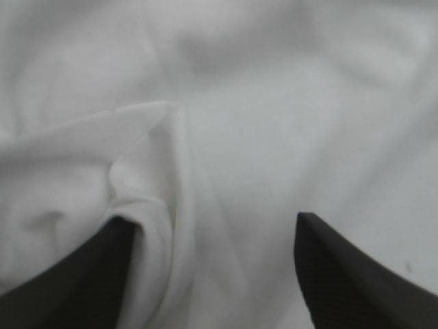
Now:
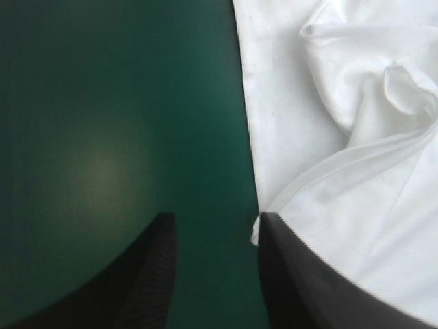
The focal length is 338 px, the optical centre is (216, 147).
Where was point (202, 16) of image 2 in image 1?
out of view
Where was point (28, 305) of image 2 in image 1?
out of view
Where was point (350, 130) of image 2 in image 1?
hidden
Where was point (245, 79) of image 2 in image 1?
out of view
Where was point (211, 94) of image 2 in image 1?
out of view
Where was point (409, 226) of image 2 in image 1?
out of view
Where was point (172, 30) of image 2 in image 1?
out of view
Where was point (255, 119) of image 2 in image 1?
out of view
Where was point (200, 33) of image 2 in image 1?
out of view
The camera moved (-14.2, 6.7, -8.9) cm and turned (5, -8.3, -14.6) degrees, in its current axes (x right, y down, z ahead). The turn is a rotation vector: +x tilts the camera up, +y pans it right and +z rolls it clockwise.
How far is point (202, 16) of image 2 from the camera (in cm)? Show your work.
Match in image 1: out of view, so can't triangulate
Depth by eye ~ 23.8 cm
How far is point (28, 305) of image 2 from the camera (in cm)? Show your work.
Match in image 1: out of view, so can't triangulate
Depth by eye ~ 27.0 cm
